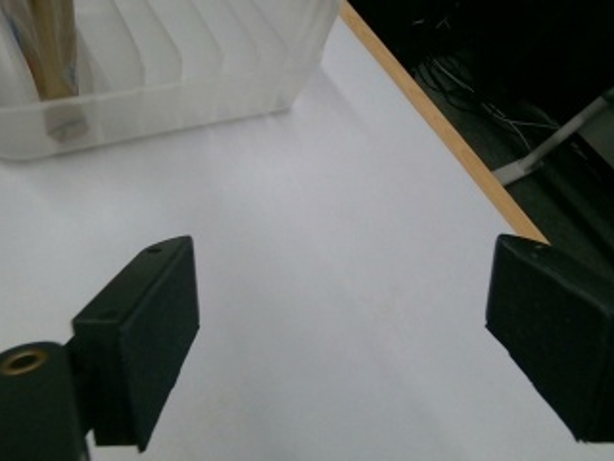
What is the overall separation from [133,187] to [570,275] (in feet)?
0.784

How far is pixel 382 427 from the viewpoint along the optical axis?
239mm

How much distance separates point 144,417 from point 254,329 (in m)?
0.171

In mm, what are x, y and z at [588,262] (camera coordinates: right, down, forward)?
(1020, 115, 1506)

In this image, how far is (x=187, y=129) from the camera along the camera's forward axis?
29.1 cm

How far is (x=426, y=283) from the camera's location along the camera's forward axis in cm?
30.3

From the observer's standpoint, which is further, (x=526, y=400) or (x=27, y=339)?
(x=526, y=400)

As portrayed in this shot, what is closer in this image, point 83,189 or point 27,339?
point 27,339

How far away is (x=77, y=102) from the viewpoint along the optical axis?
8.35 inches

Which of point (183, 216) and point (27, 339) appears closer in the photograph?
point (27, 339)

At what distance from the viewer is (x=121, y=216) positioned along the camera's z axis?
24.3 centimetres

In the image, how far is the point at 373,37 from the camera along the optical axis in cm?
47.9

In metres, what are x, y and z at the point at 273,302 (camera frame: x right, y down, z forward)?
(-0.020, 0.043, 0.252)

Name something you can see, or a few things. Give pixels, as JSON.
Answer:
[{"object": "bin", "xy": [139, 87]}]

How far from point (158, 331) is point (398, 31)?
168.4 centimetres

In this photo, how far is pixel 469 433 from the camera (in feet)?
0.846

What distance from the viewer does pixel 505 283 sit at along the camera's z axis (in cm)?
9.1

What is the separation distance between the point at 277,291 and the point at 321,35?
0.181 meters
